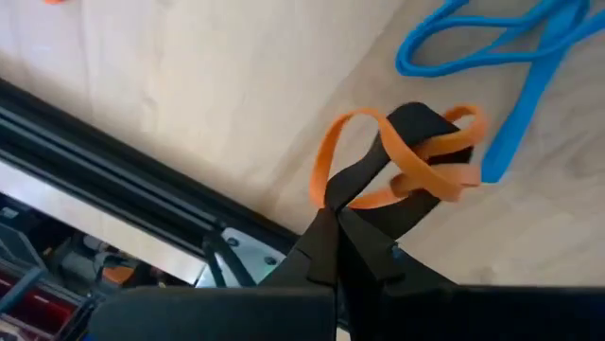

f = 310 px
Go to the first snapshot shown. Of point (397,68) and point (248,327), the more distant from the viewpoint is point (397,68).
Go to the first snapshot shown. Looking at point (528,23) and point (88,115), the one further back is point (88,115).
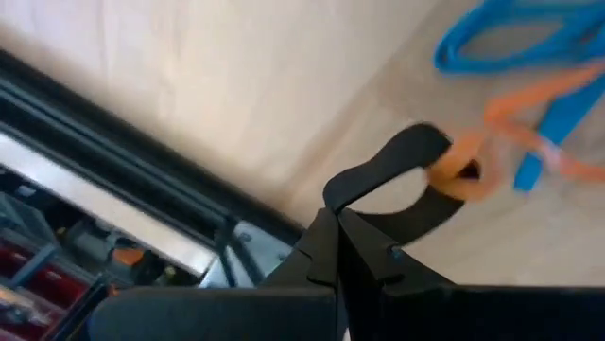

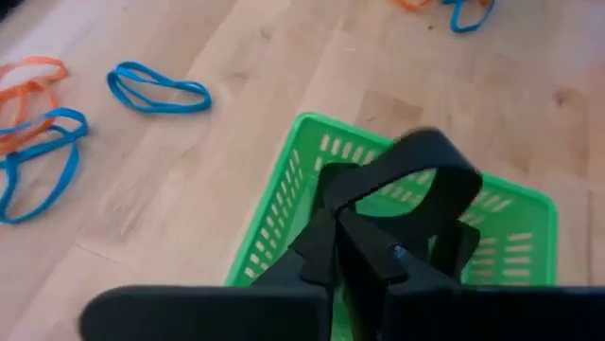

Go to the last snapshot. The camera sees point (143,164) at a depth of 0.213 metres.
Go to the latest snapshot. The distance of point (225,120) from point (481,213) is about 0.186 metres.
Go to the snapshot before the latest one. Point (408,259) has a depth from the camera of 0.069 metres.
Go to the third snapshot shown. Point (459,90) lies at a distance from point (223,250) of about 0.230 metres.
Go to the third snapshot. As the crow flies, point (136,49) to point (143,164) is 0.104 metres.
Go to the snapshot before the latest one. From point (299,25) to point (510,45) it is 0.080 metres.
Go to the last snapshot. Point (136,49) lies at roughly 0.249 metres from the camera.
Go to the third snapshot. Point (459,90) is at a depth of 0.260 metres.
